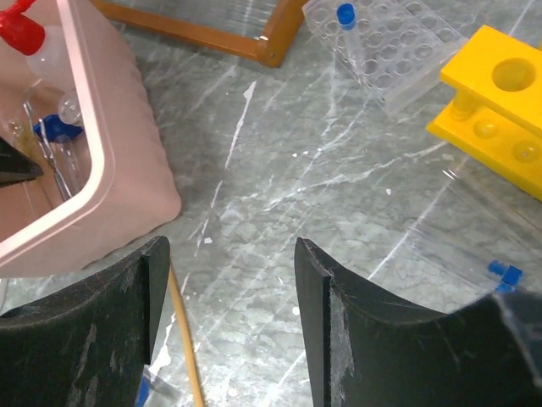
- To grab the yellow holed rack seen at (519, 116), do I steer left or right?
- right
- Along the line the hand is pointing, how far ahead of the fingertips does the yellow holed rack seen at (519, 116) lie? No need to be exact. Don't use digits.
- nine centimetres
